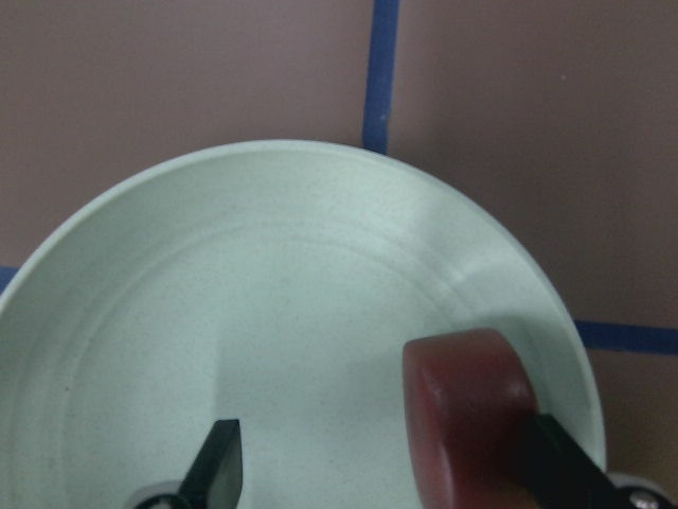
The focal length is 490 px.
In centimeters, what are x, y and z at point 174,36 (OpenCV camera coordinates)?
(-6.4, -8.1, 18.4)

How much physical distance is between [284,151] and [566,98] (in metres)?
0.11

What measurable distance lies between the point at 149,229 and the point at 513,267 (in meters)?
0.12

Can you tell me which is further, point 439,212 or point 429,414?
point 439,212

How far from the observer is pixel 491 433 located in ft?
0.44

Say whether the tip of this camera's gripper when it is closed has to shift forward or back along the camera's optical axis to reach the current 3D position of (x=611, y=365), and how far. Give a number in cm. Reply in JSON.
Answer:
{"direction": "forward", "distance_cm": 2.2}

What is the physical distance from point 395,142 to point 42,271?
4.95 inches

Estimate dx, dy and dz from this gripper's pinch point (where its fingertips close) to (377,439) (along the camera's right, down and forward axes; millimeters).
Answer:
(0, 7, 11)

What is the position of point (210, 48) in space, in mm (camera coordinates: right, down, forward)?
(-50, -77, 184)

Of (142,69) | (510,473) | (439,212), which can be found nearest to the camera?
(510,473)

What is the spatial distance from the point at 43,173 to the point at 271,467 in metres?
0.13

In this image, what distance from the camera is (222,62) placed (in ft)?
0.60

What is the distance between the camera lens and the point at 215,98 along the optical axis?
7.18 inches

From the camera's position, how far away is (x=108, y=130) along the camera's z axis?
7.08 inches

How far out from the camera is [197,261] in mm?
170

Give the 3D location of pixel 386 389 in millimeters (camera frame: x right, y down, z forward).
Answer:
(15, 48, 173)

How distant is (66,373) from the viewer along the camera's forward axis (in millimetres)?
162

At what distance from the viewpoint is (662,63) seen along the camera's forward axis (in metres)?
0.19

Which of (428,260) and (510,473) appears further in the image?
(428,260)

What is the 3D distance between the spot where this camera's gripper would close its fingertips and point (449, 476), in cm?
3.2

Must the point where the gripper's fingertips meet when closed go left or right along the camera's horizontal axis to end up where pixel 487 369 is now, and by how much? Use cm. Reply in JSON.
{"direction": "right", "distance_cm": 3.0}

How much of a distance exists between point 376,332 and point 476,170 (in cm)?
7.1

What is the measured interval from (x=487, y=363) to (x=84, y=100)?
0.552ft

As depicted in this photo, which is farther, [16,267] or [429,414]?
[16,267]

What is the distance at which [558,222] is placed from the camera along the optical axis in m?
0.18

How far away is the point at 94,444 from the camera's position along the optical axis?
165mm

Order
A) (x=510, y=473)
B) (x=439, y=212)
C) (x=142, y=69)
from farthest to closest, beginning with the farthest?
(x=142, y=69), (x=439, y=212), (x=510, y=473)
